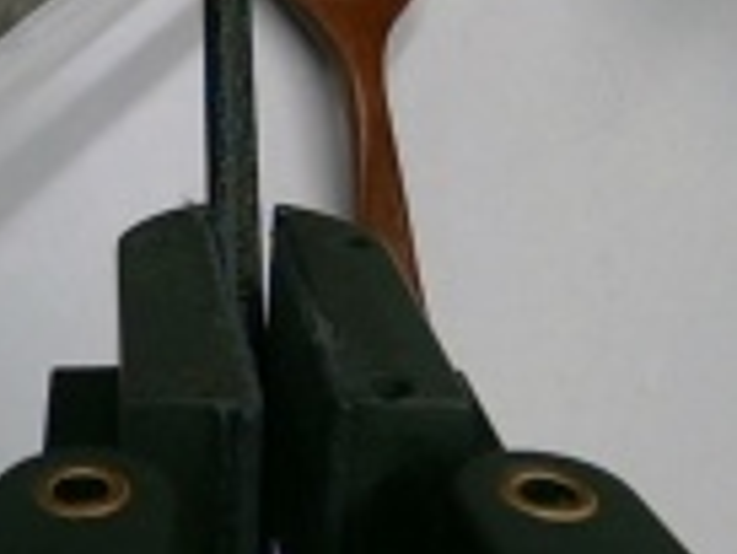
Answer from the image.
Comparing the surface at x=691, y=104 with the surface at x=78, y=115, the nearer to the camera is the surface at x=78, y=115.
From the viewpoint of this photo, the surface at x=142, y=34 is 24.6cm away.
The distance separating the surface at x=691, y=104 and the surface at x=303, y=502 is roughly 23.4cm.
Checking the surface at x=303, y=502 against the surface at x=336, y=190, the farther from the camera turns out to be the surface at x=336, y=190.
The estimated distance from the surface at x=702, y=115 to the surface at x=336, y=190 is 10.2cm.
In this image, the depth of the surface at x=255, y=422 is roughly 7.9cm.
